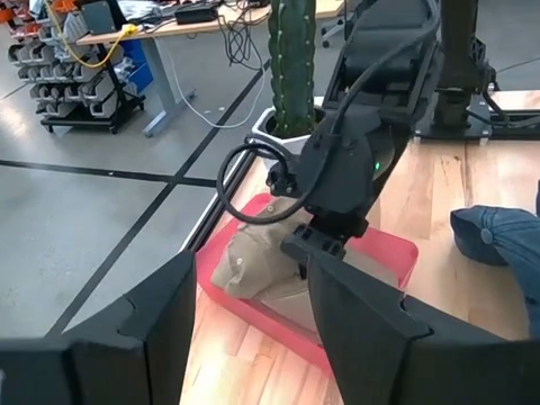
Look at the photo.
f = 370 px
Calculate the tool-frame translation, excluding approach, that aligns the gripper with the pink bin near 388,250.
Aligning the claw with the pink bin near 388,250 in the gripper frame takes 21.1 centimetres to the right and 16.5 centimetres down.

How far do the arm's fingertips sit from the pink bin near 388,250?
From the fingertips, the distance to the pink bin near 388,250 comes to 43.1 centimetres.

